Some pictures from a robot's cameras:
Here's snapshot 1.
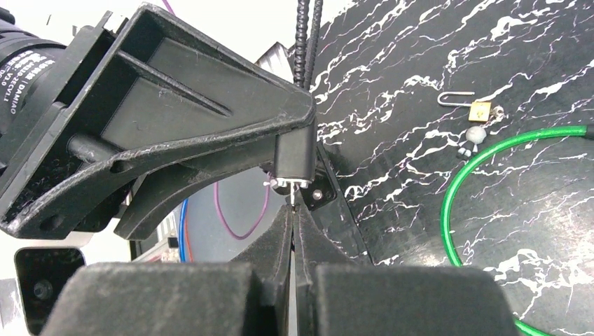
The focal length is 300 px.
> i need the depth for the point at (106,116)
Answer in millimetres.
122 millimetres
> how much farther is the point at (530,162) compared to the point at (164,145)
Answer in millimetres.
299 millimetres
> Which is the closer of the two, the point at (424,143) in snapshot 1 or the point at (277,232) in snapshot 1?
the point at (277,232) in snapshot 1
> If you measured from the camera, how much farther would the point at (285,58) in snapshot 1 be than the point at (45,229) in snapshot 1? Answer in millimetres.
618 millimetres
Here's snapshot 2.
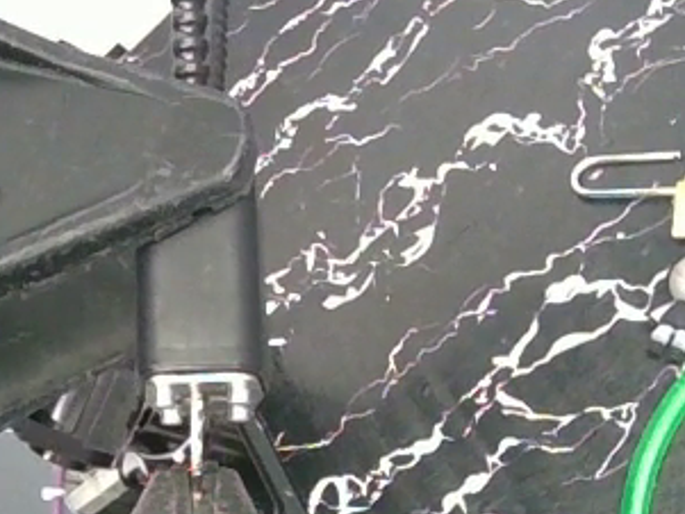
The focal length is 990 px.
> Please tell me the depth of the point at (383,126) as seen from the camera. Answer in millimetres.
616 millimetres
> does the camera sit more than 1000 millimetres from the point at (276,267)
no
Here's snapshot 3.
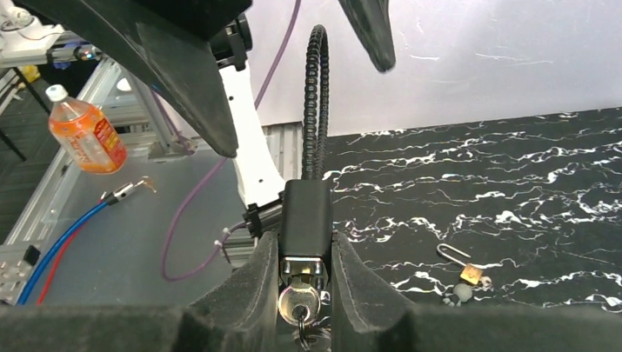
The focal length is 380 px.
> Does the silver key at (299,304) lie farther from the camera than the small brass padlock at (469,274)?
no
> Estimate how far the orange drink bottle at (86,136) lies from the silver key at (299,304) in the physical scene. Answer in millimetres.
769 millimetres
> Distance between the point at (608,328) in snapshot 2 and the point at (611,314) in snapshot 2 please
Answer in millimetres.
7 millimetres
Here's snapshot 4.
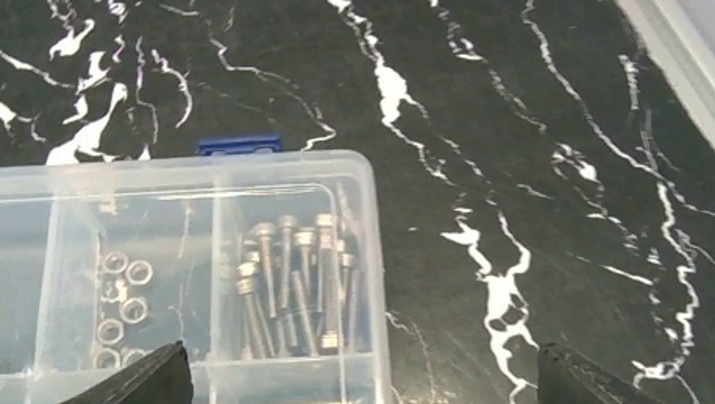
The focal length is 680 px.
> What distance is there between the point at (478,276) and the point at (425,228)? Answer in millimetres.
27 millimetres
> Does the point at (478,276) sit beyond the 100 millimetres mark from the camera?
yes
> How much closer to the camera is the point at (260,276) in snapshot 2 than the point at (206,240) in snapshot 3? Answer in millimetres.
549 millimetres
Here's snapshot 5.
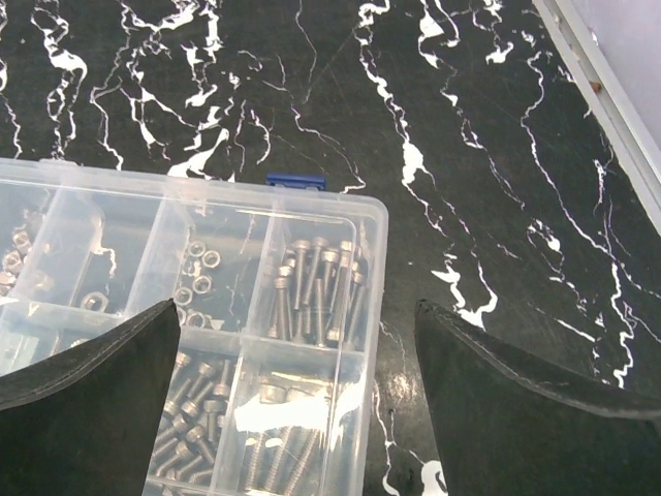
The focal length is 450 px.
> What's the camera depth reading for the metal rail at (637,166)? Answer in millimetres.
254 millimetres
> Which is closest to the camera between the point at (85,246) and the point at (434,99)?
the point at (85,246)
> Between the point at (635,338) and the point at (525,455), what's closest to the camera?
the point at (525,455)
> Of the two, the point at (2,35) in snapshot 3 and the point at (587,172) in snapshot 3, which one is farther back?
the point at (2,35) in snapshot 3
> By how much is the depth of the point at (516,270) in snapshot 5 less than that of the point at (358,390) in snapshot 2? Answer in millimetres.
341 millimetres
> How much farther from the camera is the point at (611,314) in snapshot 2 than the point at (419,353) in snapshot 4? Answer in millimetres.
289 millimetres
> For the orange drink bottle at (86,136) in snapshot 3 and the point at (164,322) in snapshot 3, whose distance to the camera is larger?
the orange drink bottle at (86,136) in snapshot 3
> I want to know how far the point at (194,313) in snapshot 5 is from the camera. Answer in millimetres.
208 millimetres
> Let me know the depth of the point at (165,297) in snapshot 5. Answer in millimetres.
183 millimetres
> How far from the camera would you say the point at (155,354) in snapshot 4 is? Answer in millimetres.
132 millimetres
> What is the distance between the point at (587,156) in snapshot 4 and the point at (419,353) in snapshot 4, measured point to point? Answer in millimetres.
106 millimetres
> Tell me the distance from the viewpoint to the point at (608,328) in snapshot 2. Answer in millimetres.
518 millimetres
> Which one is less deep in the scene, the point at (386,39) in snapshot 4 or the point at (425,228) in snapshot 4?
the point at (425,228) in snapshot 4
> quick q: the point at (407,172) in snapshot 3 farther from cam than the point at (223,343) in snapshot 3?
yes
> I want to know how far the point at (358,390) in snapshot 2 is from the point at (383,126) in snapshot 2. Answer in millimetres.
162 millimetres
